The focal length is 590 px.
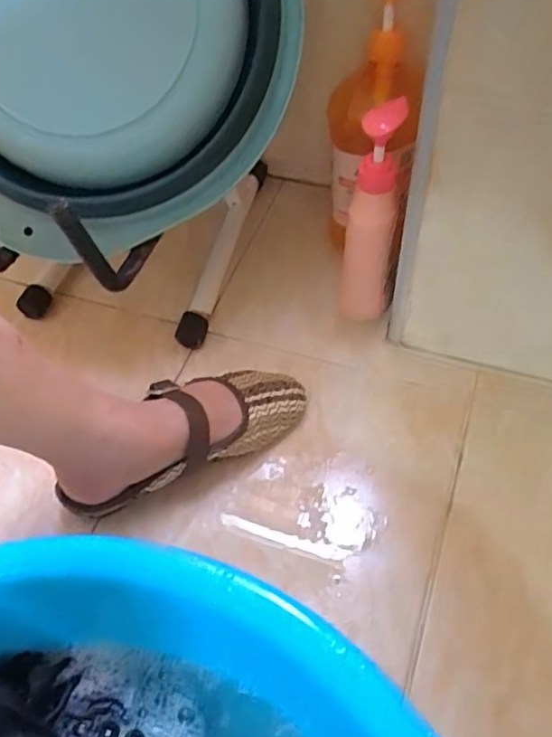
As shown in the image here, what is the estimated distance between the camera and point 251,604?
1.092 ft

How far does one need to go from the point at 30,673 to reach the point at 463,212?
48.5 cm

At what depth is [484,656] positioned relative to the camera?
462 millimetres

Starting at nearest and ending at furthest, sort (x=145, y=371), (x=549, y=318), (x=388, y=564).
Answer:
(x=388, y=564) → (x=549, y=318) → (x=145, y=371)

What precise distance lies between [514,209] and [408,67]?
0.573 ft

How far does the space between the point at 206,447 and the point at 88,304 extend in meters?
0.28

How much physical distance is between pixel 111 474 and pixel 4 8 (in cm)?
56.8

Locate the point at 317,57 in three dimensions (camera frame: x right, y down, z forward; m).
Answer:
(0.052, -0.390, 0.741)

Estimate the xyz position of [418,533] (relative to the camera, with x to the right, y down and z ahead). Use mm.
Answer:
(126, 146, 525)

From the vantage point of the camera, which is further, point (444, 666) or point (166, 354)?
point (166, 354)

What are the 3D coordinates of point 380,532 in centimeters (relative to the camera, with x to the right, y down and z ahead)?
(9.4, 14.6, 52.9)

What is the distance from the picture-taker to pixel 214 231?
769mm

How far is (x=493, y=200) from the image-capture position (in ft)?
1.61

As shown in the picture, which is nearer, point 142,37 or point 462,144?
point 462,144

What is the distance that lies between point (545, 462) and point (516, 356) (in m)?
0.11

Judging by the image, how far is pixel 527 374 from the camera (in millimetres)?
605

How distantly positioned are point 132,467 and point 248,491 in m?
0.11

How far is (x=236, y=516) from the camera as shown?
541mm

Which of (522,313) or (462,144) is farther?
(522,313)

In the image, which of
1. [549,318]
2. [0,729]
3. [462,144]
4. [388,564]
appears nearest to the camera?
[0,729]

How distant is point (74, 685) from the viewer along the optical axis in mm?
396

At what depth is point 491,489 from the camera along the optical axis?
0.54 m

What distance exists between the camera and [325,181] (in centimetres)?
79.4
